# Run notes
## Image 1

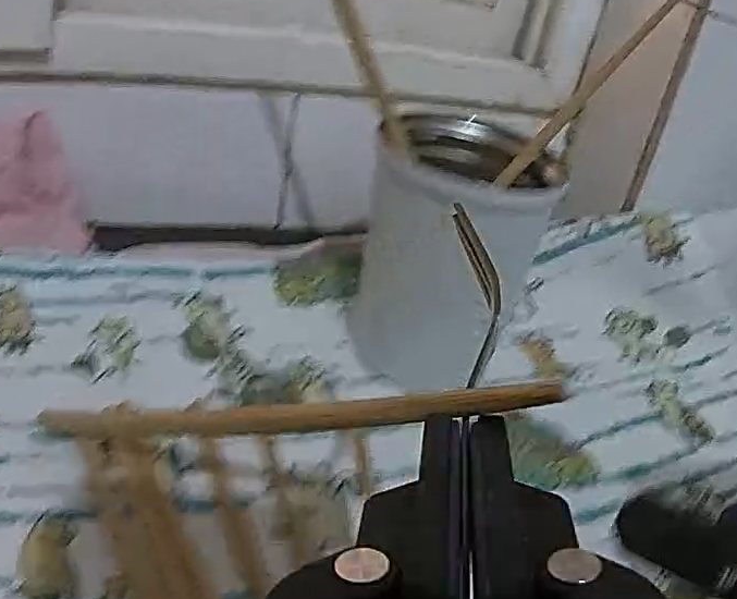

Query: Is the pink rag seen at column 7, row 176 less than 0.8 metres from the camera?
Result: Yes
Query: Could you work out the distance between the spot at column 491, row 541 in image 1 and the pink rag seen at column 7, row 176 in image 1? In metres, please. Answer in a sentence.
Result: The estimated distance from the pink rag seen at column 7, row 176 in image 1 to the spot at column 491, row 541 in image 1 is 0.349 metres.
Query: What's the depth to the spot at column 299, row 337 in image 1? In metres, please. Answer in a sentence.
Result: From the look of it, the spot at column 299, row 337 in image 1 is 0.351 metres from the camera.
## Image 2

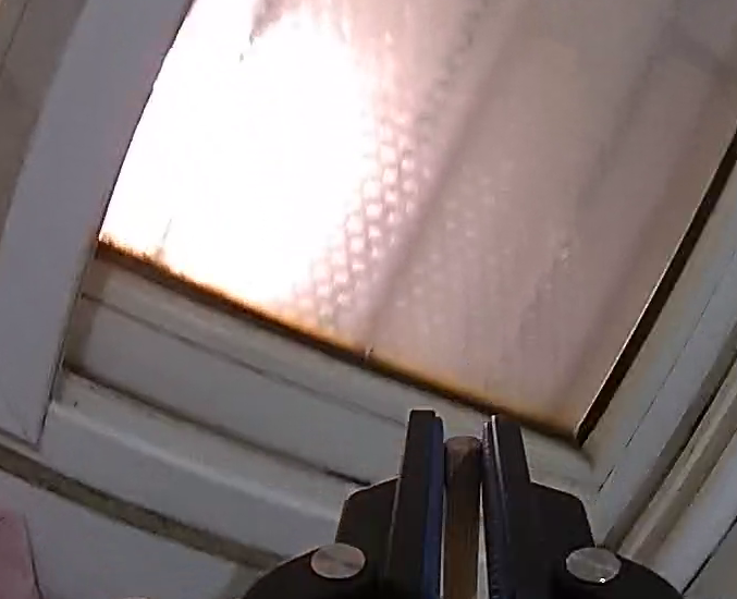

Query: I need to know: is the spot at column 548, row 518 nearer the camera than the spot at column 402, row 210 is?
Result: Yes
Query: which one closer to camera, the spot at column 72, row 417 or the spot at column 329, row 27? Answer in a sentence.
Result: Comparing the spot at column 72, row 417 with the spot at column 329, row 27, the nearer to the camera is the spot at column 72, row 417.
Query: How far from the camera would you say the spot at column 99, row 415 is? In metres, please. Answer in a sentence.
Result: Looking through the camera, the spot at column 99, row 415 is about 0.297 metres away.
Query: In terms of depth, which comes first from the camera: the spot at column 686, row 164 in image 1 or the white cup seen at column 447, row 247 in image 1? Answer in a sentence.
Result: In the depth comparison of the spot at column 686, row 164 in image 1 and the white cup seen at column 447, row 247 in image 1, the closer one is the white cup seen at column 447, row 247 in image 1.
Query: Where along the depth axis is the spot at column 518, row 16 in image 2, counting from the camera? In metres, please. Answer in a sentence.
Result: The spot at column 518, row 16 in image 2 is at a depth of 0.332 metres.
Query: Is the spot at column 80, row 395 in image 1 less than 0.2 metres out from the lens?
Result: No
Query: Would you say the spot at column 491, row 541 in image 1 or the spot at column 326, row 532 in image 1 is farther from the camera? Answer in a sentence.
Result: When the spot at column 491, row 541 in image 1 and the spot at column 326, row 532 in image 1 are compared by camera distance, the farther is the spot at column 326, row 532 in image 1.
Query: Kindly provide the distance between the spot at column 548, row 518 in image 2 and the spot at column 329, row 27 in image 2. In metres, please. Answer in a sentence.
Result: The distance from the spot at column 548, row 518 in image 2 to the spot at column 329, row 27 in image 2 is 0.297 metres.
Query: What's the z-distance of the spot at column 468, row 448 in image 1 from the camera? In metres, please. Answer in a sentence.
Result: Seen from the camera, the spot at column 468, row 448 in image 1 lies at a depth of 0.111 metres.
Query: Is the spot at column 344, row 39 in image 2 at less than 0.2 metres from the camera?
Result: No
